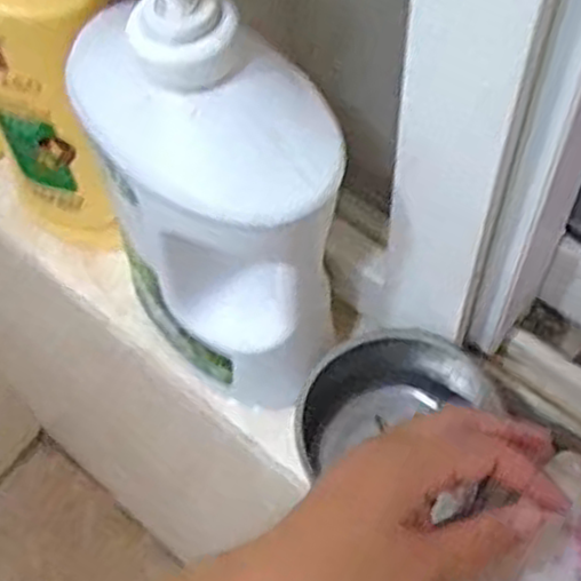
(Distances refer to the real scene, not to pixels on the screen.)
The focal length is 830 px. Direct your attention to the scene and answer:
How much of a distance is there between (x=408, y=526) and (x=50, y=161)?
0.282 meters

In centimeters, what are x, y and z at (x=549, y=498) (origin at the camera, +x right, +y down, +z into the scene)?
(10.4, 8.3, 33.8)

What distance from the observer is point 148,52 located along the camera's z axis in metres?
0.306

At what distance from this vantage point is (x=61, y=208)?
502 millimetres

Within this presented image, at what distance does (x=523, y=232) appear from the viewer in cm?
37.6

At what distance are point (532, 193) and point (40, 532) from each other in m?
1.373

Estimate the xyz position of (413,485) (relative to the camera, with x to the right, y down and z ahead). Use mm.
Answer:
(46, 72, 315)

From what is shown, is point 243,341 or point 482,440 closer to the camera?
point 482,440

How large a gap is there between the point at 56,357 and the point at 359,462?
1.165 metres

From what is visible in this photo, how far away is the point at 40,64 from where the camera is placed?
0.402m

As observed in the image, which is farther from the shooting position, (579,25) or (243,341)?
(243,341)

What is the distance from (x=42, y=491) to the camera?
1.516 metres

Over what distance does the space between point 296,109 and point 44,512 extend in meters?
1.350

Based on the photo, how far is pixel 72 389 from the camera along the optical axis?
1.497 meters

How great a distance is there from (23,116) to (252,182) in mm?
173

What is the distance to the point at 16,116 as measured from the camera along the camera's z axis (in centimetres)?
43.9

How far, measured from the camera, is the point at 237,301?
0.423 m

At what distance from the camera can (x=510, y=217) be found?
0.371 metres

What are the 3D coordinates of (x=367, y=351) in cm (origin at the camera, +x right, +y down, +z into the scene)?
(4.1, 3.2, 44.1)

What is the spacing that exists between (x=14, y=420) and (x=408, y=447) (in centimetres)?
126.1

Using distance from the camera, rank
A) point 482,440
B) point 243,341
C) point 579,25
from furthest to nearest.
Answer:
point 243,341, point 482,440, point 579,25

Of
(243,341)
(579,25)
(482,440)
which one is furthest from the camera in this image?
(243,341)
